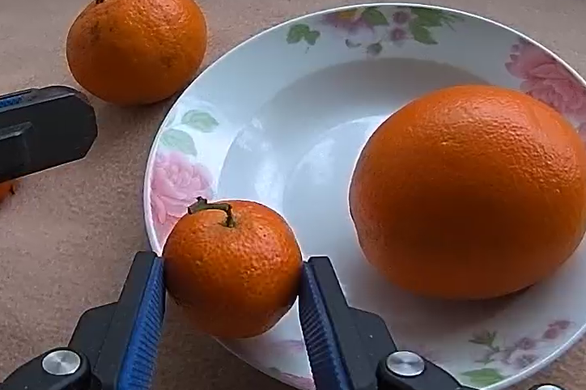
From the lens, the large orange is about 114 millimetres away.
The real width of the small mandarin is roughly 33 millimetres.
